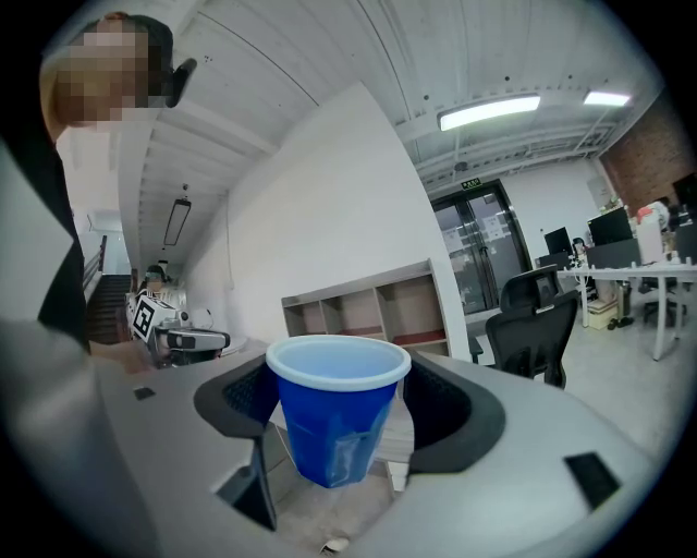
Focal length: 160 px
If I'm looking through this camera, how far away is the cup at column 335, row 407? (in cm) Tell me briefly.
The camera is 5.5 centimeters from the cup at column 335, row 407.
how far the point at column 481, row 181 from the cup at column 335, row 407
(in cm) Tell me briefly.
~352.2 centimeters
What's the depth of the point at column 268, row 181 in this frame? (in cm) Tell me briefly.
Its depth is about 133.3 centimeters.
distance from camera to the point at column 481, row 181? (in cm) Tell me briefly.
210.7 centimeters or so.
